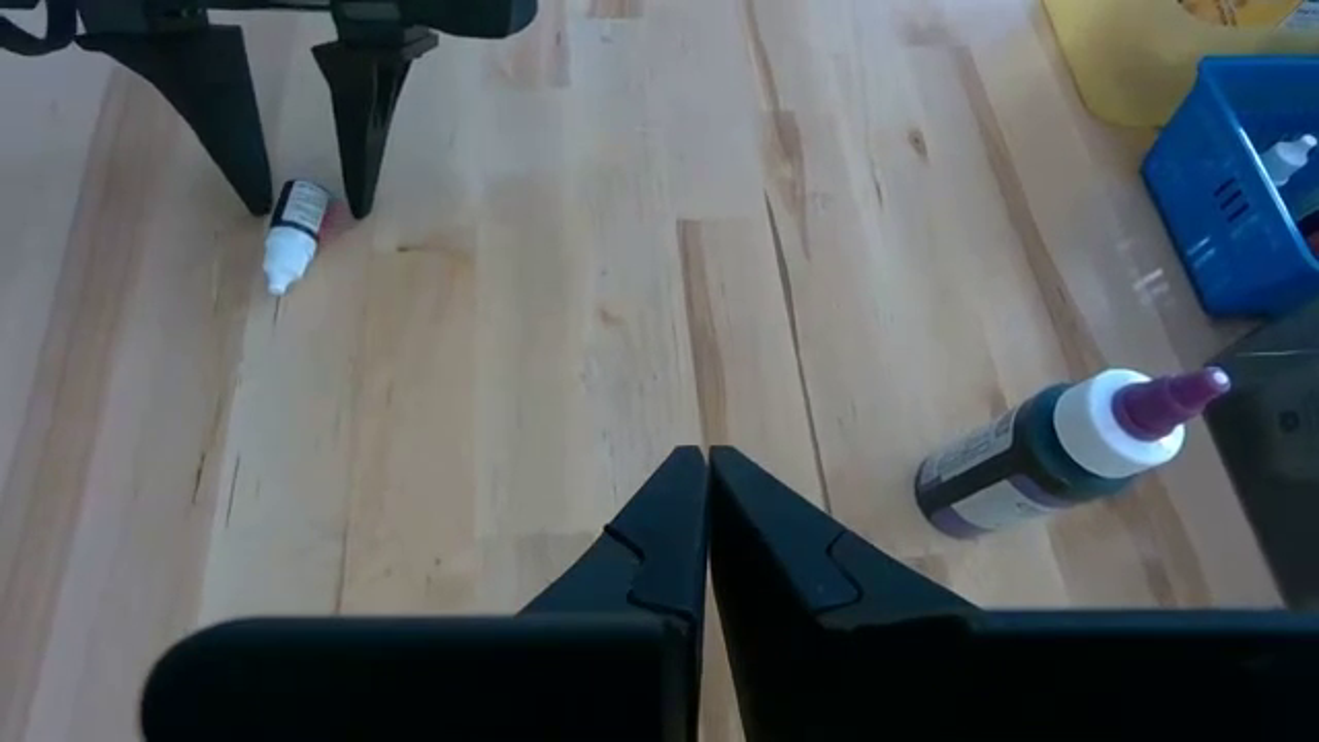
**Question:** Suppose the image is mirrored top-to-bottom; is the vial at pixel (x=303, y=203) then positioned higher in it than the purple-capped bottle at pixel (x=1056, y=456)?
**Answer:** no

**Question:** If the purple-capped bottle at pixel (x=1056, y=456) should be pushed toward the vial, do the fingers go on its left or right side in the camera image?
**Answer:** right

**Question:** To stop the vial from being pushed sideways into the purple-capped bottle at pixel (x=1056, y=456), which side of the vial should a stopper go on, left or right, as the camera sees it?
**Answer:** right

